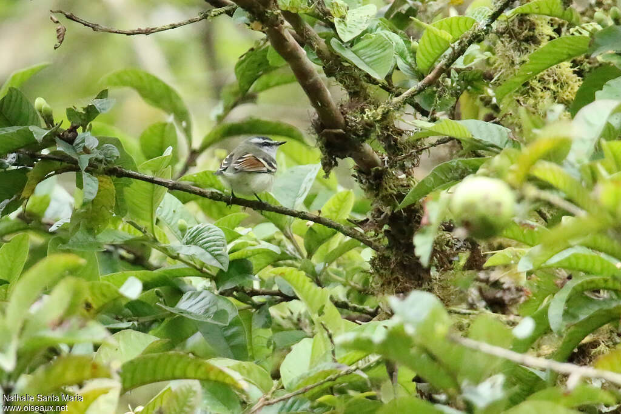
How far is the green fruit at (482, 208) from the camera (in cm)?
864.8
